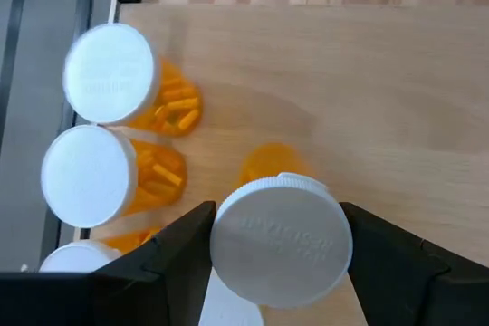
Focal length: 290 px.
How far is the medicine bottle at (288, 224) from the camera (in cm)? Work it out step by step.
Actual size: about 4.4 cm
Edge pixels: (222, 281), (328, 190)
Size in pixels = sqrt((328 - 222)^2 + (281 - 190)^2) = 140 px
Depth = focal length * actual size / size in pixels = 290 * 4.4 / 140 = 9.1 cm
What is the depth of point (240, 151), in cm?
17.0
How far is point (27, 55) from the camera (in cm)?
128.6
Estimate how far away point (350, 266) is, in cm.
9.2
